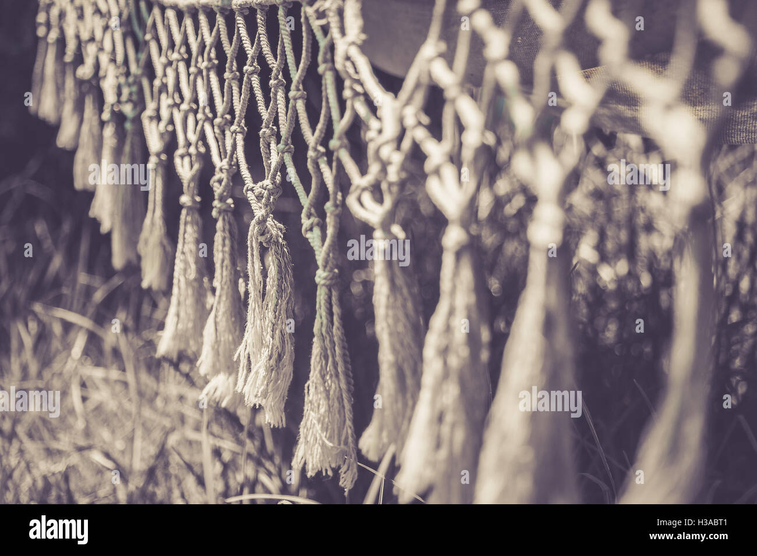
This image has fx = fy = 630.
width across the rope tassel at pixel [525, 371] (centimeters) ... 2.9
camera depth of the tassel at pixel [686, 362] (centimeters) ... 23.2
the rope tassel at pixel [525, 371] z distance from camera (centimeters) ... 23.9
